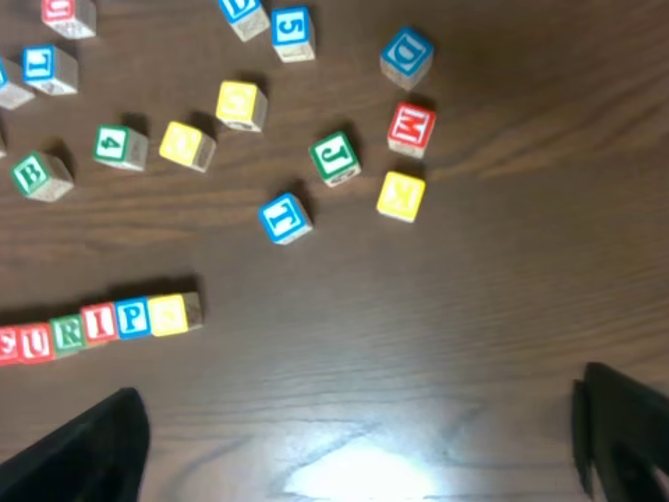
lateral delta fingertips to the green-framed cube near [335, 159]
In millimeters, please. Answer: Left 12 millimeters.
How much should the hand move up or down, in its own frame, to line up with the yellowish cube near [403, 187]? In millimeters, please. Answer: Down 29 millimeters.
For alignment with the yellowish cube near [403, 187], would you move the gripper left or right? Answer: Right.
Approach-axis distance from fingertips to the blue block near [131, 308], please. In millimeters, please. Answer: 240 millimeters.
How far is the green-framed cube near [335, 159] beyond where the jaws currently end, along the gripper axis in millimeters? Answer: 276 millimeters.
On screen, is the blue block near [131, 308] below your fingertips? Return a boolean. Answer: False.
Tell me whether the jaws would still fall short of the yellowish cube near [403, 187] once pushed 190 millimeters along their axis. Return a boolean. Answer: True
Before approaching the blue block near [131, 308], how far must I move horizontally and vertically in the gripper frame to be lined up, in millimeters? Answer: Left 178 millimeters; down 125 millimeters.
